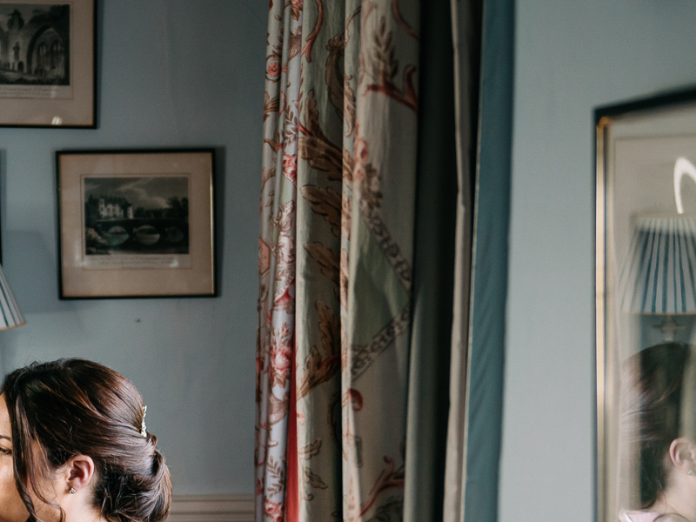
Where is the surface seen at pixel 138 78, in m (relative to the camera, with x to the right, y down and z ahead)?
(-0.64, -0.55, 3.00)

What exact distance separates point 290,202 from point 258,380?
0.56 m

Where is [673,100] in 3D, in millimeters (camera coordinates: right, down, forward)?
(228, -111, 694)

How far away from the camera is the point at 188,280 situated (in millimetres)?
3007

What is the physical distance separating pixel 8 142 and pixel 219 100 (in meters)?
0.66

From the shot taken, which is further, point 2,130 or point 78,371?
point 2,130

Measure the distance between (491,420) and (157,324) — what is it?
6.76 ft

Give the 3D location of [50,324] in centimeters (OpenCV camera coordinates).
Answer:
(-93, 20, 299)

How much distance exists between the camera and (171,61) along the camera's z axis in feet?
9.85

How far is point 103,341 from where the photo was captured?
3.00m

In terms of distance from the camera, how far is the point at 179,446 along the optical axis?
3010 mm

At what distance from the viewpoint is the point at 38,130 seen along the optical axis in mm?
2978

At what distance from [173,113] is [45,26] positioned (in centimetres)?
45

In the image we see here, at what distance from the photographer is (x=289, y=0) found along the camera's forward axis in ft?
7.01

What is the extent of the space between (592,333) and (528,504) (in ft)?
0.86

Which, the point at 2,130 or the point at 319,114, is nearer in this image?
the point at 319,114

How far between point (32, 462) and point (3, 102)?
1.82m

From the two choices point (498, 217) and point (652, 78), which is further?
point (498, 217)

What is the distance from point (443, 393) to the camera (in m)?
1.23

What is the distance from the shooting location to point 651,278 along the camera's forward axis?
73 centimetres

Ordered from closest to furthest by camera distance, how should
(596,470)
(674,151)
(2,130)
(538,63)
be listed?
(674,151)
(596,470)
(538,63)
(2,130)

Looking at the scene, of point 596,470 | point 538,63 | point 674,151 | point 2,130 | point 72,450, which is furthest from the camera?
point 2,130

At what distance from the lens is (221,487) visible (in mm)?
3015
